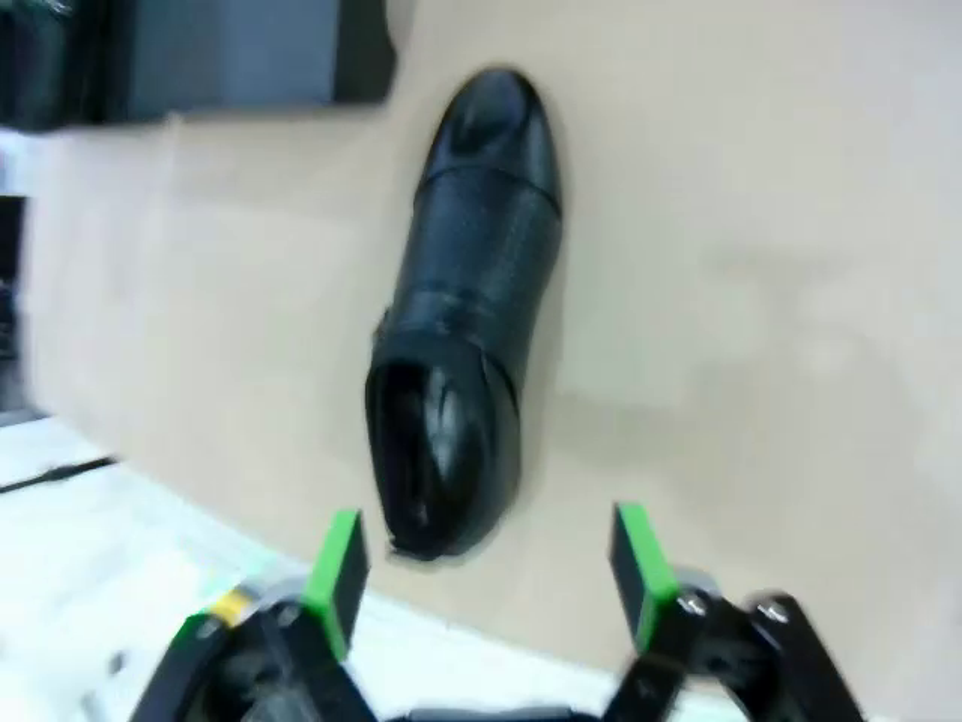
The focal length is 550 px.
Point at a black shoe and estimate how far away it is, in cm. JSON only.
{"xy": [445, 379], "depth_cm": 23.2}
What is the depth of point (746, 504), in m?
0.287
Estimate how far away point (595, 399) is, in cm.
30.9
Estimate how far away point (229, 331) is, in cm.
39.8
